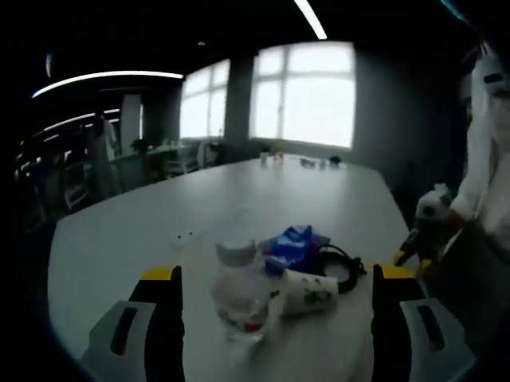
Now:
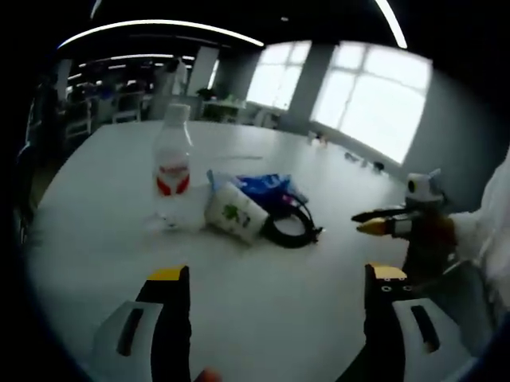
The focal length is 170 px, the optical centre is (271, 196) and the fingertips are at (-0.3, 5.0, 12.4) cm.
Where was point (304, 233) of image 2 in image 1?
[349, 271]
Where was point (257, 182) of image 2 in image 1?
[291, 248]
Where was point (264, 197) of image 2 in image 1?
[304, 260]
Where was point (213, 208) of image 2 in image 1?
[292, 305]
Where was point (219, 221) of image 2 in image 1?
[301, 310]
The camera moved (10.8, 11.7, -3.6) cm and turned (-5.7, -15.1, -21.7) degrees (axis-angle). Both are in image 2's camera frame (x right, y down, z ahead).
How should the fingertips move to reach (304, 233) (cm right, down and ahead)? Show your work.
In image 1: (349, 271)
Lens distortion: too large to triangulate
Estimated depth ≈ 29.8 cm
Right of the camera ≈ 5.9 cm
Down from the camera ≈ 6.8 cm
Offset = (right, down, depth) - fingertips = (5.9, 6.8, 29.8) - (-0.3, 5.0, 12.4) = (6.2, 1.8, 17.4) cm
Between the fingers? no
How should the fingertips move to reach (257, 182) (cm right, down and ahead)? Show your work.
In image 1: (291, 248)
Lens distortion: small
Corrected for the turn = (291, 248) rotated by (5.7, 15.1, 21.7) degrees = (318, 245)
Shift in y = 245 - 182 = 63 px
Pixels from centre = 245 - 196 = 49 px
Depth = (focal length · move down - pixels from centre · move ahead) / shift = (170 · 11.7 - 49 · (-3.6)) / 63 = (1989 - (-176.4)) / 63 = 2165.4 / 63 = 34.4 cm
Right of the camera = (x - centre x) · depth / focal length = (257 - 271) · 34.4 / 170 = -2.8 cm
Down from the camera = (y - centre y) · depth / focal length = (182 - 196) · 34.4 / 170 = -2.8 cm
Offset = (right, down, depth) - fingertips = (-2.8, -2.8, 34.4) - (-0.3, 5.0, 12.4) = (-2.5, -7.8, 22.0) cm
Between the fingers? no
